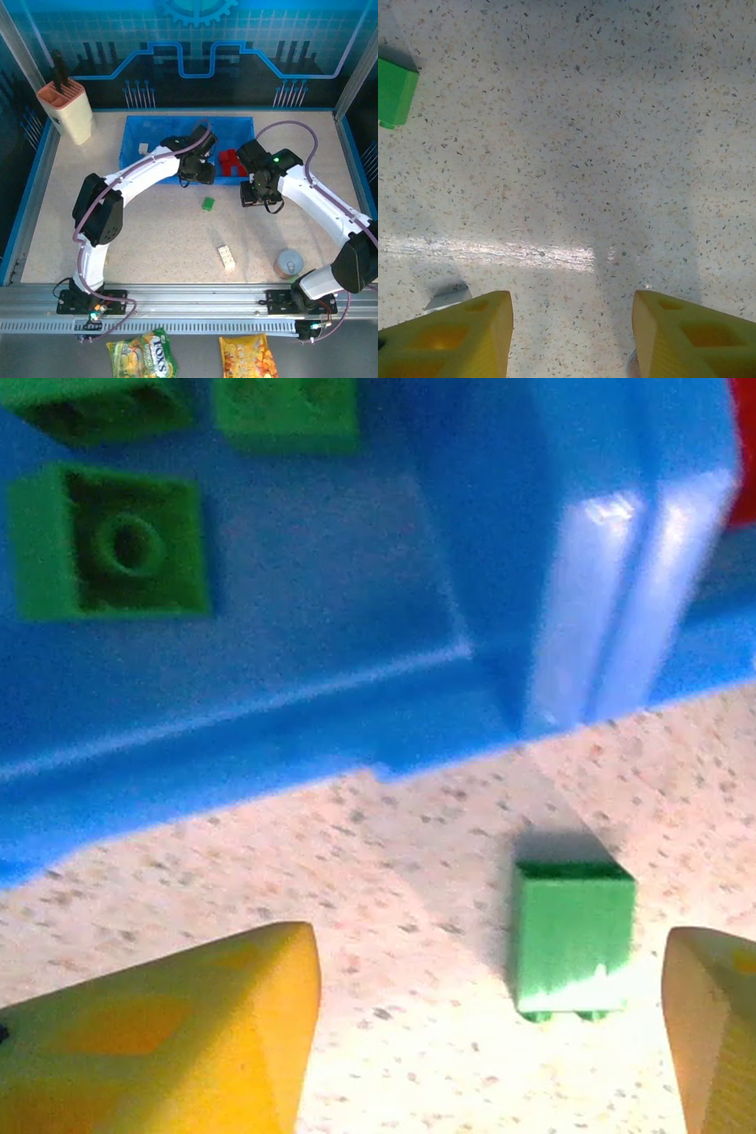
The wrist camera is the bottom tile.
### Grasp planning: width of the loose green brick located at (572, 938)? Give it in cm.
Roughly 3.3 cm

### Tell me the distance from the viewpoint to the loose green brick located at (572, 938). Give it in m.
Roughly 0.184 m

